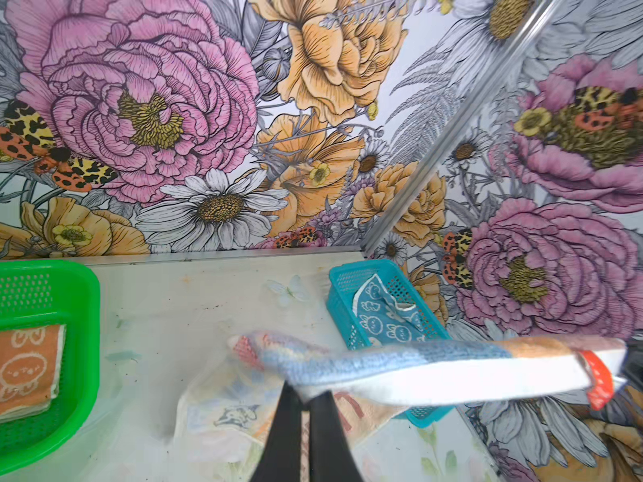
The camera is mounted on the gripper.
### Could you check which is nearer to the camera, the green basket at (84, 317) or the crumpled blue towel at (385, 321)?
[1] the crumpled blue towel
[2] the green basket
[2]

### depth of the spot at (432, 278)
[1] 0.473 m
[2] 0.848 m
[2]

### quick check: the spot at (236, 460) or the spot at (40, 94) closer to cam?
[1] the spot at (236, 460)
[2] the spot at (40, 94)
[2]

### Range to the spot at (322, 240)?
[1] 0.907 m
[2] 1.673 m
[1]

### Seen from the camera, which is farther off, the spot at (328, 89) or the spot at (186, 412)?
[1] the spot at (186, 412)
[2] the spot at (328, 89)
[2]

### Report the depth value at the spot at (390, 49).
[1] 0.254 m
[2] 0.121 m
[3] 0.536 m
[3]

